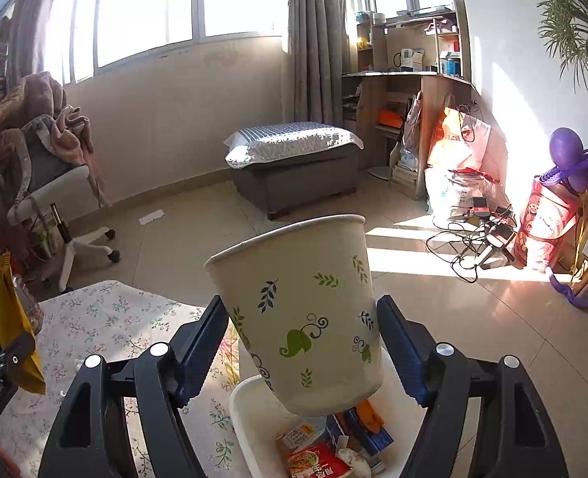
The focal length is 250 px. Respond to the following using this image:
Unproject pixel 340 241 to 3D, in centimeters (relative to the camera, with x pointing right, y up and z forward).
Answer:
(1.8, -0.1, 9.8)

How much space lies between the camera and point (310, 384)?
9.2 centimetres

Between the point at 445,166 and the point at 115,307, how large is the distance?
1.341m

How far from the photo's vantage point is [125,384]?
58 millimetres

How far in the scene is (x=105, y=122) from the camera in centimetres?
121.5

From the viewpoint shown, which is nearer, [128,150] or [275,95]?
[128,150]

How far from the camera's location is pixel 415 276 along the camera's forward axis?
77.1 cm

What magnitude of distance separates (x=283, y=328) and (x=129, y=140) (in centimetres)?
184.7

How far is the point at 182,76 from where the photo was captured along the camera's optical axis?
1294 mm

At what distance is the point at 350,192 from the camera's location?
137.1cm

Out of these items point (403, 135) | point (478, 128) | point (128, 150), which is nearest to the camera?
point (478, 128)

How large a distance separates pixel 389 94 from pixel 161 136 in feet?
5.277

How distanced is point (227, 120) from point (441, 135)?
1.361 metres

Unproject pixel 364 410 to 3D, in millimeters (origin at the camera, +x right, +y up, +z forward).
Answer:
(118, -297, 347)

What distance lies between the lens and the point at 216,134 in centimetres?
159.7

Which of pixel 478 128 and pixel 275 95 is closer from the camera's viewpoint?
pixel 478 128

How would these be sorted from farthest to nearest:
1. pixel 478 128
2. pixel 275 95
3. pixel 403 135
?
pixel 275 95, pixel 403 135, pixel 478 128

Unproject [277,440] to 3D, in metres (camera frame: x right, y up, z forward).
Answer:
(-0.037, -0.387, 0.368)

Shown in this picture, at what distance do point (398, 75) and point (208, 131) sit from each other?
1.272 m

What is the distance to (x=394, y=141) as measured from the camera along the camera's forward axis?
1.581 m

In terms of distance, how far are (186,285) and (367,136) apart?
58.14 inches

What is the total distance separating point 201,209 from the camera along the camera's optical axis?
1.383 m

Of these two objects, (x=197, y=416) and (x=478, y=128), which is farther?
(x=478, y=128)
